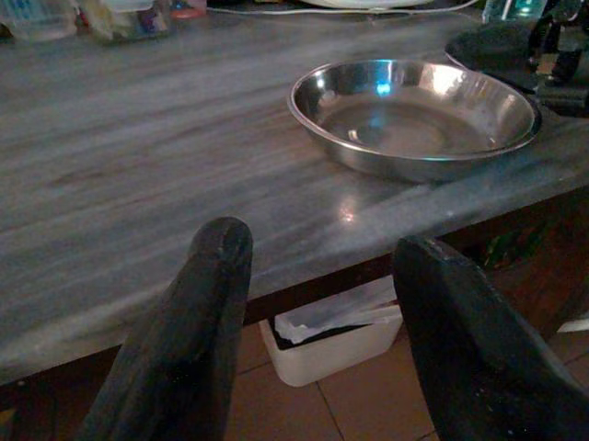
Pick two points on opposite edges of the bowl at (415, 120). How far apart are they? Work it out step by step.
Physical size ≈ 13.8 cm
Edge pixels: (288, 101), (531, 139)
Size in the image = √((531 - 288)² + (139 - 101)²) = 246 px
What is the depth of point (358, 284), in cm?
18.2
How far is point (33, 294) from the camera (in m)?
0.157
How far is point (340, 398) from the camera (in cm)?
80.3
